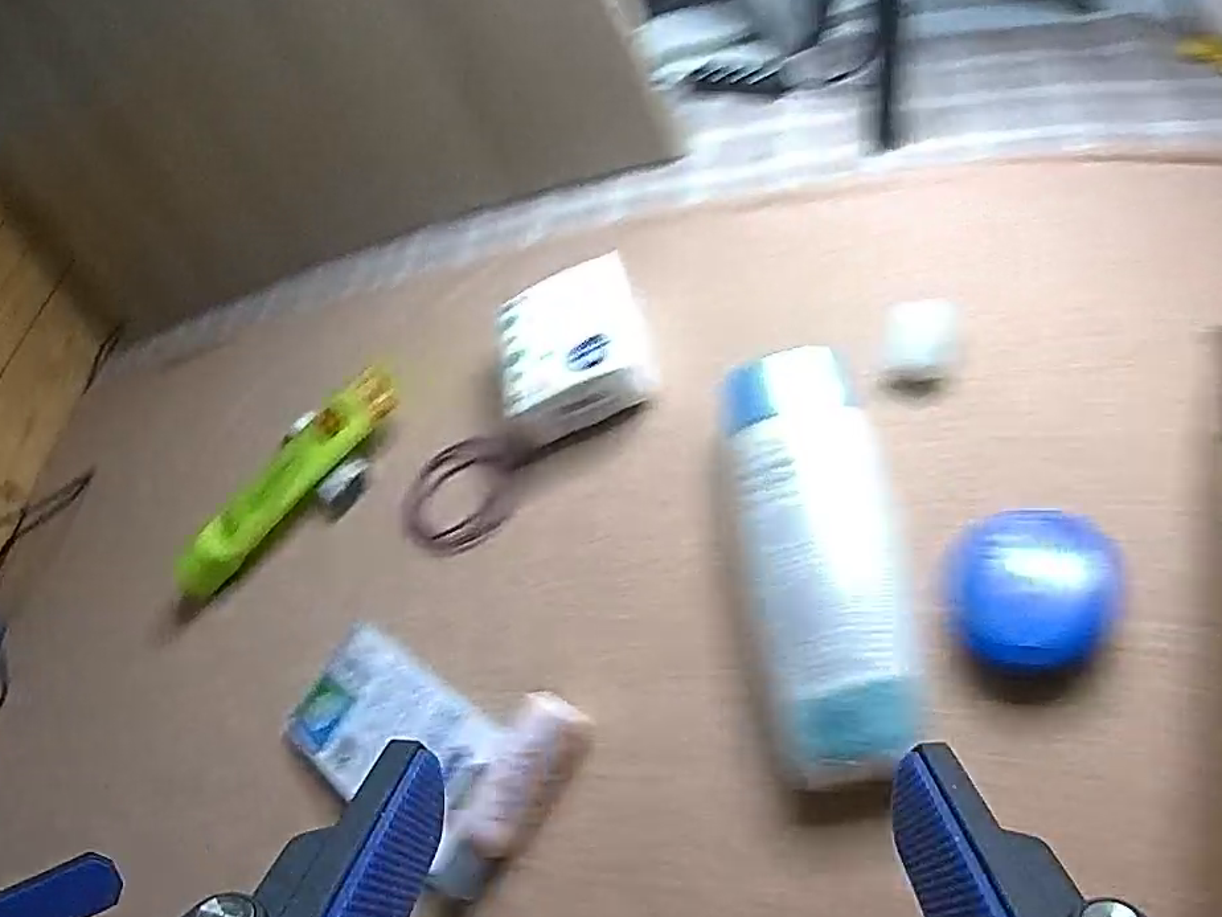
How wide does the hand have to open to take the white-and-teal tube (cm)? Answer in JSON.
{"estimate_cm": 4.9}

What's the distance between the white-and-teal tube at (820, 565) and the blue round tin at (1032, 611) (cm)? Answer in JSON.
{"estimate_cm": 6.3}

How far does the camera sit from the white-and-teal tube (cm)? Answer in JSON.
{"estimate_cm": 23.3}

